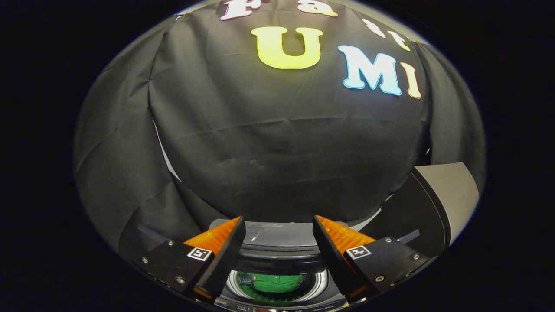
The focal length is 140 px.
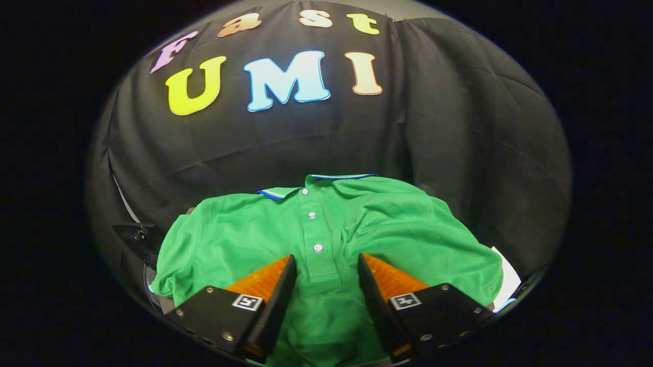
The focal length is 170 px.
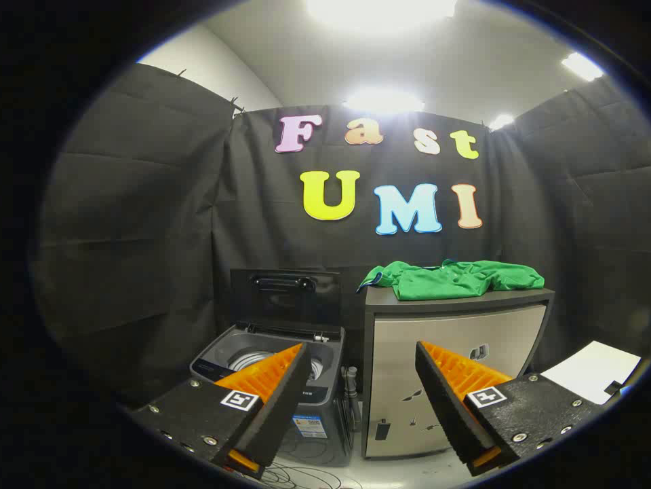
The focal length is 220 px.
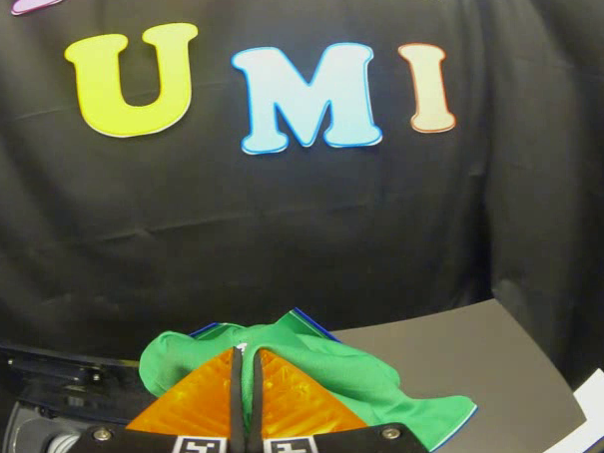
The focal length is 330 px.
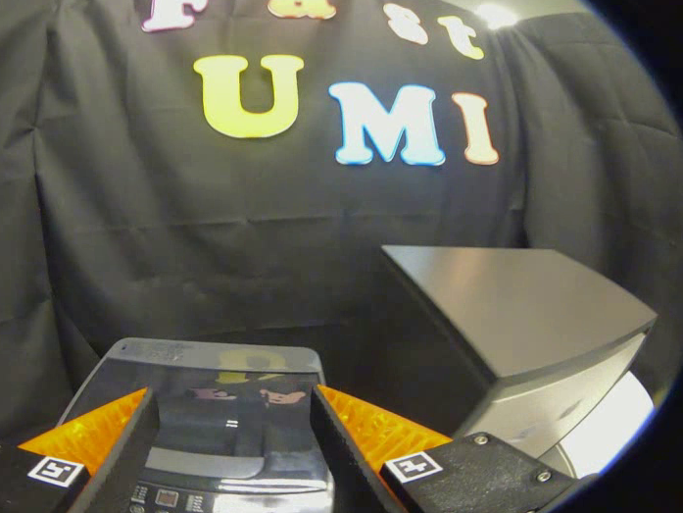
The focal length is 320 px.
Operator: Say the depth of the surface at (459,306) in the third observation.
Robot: About 31.6 cm.
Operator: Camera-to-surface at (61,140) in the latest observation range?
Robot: About 54.2 cm.
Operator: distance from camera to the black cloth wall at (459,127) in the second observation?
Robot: About 54.5 cm.
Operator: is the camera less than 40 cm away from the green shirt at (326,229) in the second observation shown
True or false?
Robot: True.
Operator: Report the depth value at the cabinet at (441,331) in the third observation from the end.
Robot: About 32.3 cm.
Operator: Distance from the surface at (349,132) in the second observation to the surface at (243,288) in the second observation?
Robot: About 79.4 cm.
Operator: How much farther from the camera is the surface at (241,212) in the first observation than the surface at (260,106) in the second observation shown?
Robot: 24.8 cm.
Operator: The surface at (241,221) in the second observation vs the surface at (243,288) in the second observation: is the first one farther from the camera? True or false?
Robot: True.
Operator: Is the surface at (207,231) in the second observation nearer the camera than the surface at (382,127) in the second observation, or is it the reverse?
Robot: The surface at (207,231) in the second observation.
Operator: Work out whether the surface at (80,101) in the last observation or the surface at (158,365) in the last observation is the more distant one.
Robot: The surface at (80,101) in the last observation.
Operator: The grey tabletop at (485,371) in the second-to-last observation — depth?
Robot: About 30.3 cm.
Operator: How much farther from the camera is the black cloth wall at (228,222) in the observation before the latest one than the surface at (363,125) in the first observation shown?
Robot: 21.5 cm.
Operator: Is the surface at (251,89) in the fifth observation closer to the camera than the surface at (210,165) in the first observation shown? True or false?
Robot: False.
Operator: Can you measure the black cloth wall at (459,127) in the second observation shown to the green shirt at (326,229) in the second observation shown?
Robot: About 79.9 cm.
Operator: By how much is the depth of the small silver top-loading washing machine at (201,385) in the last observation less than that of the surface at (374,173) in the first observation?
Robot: 36.0 cm.
